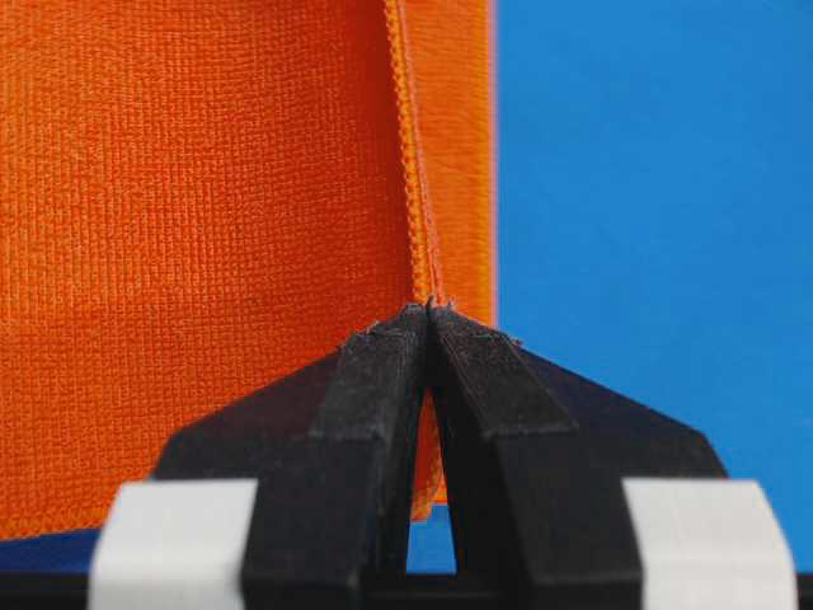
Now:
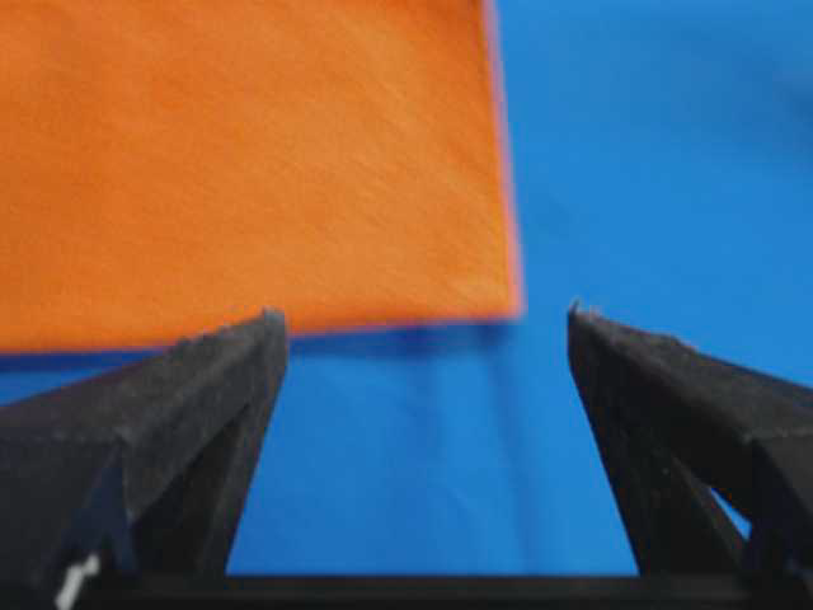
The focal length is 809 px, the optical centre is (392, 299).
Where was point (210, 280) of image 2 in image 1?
out of view
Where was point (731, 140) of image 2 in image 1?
out of view
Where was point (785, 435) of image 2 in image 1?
on the gripper
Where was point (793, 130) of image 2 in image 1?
out of view
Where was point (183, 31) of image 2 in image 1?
out of view
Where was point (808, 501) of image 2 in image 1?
on the gripper
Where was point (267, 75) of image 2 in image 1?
out of view
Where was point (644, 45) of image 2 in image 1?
out of view
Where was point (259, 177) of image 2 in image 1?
out of view
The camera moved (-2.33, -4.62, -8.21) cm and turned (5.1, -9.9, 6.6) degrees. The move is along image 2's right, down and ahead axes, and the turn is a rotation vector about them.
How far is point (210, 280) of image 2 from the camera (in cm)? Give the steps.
Match in image 1: out of view, so can't triangulate
Depth ≈ 29.7 cm
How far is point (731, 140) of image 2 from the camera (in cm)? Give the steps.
Match in image 1: out of view, so can't triangulate
Depth ≈ 33.5 cm
